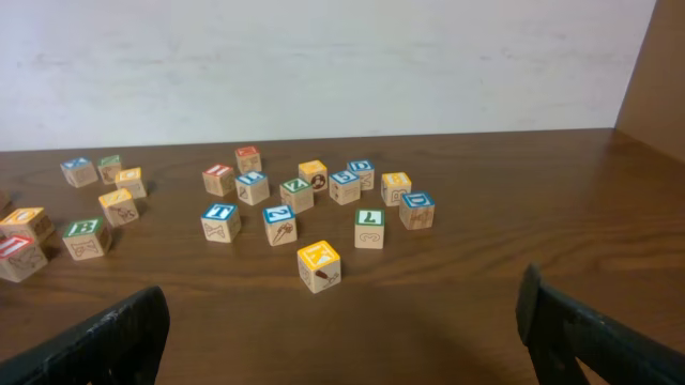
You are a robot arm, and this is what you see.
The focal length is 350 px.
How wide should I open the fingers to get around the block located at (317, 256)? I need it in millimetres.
39
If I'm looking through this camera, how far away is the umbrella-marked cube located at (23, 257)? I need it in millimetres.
329
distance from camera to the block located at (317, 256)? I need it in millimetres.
310
